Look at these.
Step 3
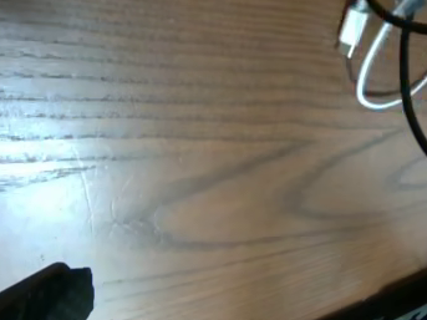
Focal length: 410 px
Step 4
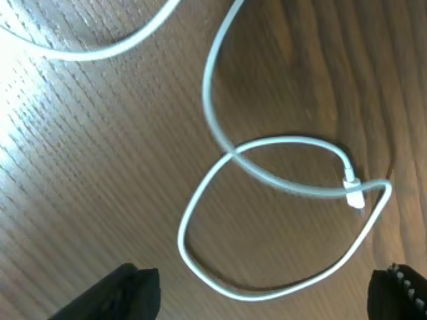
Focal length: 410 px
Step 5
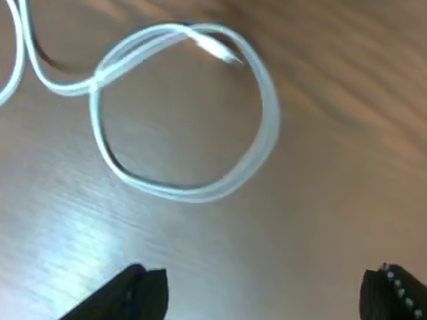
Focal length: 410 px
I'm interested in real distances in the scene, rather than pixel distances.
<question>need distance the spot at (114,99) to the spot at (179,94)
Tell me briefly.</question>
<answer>Straight line: 3.9cm.</answer>
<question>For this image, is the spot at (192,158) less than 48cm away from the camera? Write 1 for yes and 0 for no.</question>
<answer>1</answer>
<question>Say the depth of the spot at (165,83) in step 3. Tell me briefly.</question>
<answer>Depth: 16.8cm.</answer>
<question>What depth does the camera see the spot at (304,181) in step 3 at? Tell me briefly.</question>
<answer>Depth: 24.3cm.</answer>
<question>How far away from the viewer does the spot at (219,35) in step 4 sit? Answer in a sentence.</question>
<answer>The depth is 16.6cm.</answer>
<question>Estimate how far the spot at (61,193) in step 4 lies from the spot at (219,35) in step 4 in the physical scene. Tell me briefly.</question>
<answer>Around 9.9cm, point to point.</answer>
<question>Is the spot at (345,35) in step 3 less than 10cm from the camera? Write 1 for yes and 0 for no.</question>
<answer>0</answer>
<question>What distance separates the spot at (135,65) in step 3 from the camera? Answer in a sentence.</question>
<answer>It's roughly 15.8cm from the lens.</answer>
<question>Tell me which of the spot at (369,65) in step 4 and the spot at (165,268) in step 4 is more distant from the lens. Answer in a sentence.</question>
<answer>The spot at (165,268) in step 4 sits farther back.</answer>
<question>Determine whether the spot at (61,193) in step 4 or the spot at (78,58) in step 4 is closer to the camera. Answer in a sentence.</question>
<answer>It's the spot at (78,58) in step 4.</answer>
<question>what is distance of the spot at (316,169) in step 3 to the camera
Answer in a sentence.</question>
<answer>The spot at (316,169) in step 3 sits about 24.3cm away.</answer>
